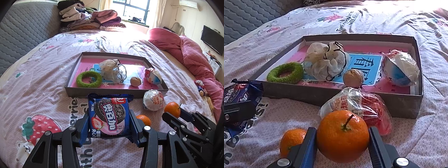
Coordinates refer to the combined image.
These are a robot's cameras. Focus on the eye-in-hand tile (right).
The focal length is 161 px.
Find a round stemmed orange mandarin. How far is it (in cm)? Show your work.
Position in the image: (342, 140)
Endpoints: (316, 136), (369, 136)
Size in the image = 369 − 316 = 53 px
Actual size ≈ 3.6 cm
Distance from the camera = focal length × actual size / size in the image = 161 × 3.6 / 53 = 10.9 cm
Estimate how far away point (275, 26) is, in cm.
68.9
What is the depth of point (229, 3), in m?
0.643
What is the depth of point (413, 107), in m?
0.186
